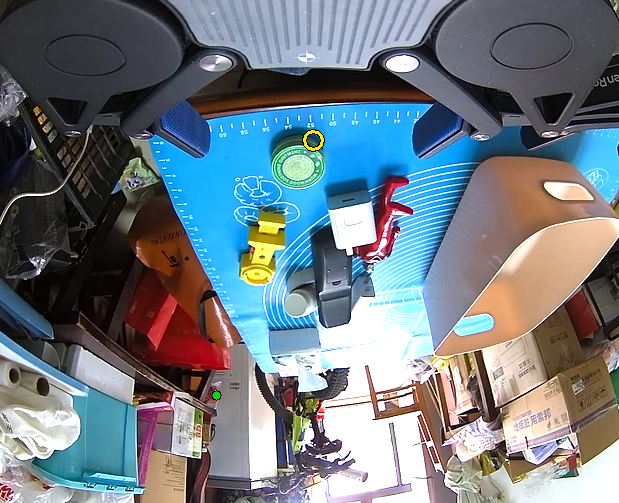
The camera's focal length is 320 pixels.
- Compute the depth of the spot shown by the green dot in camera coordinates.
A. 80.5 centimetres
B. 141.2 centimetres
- B
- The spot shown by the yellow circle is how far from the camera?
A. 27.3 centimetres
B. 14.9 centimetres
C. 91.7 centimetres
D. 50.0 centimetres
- A
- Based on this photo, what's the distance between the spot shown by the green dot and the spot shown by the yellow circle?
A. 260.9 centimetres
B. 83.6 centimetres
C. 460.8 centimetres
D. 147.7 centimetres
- D
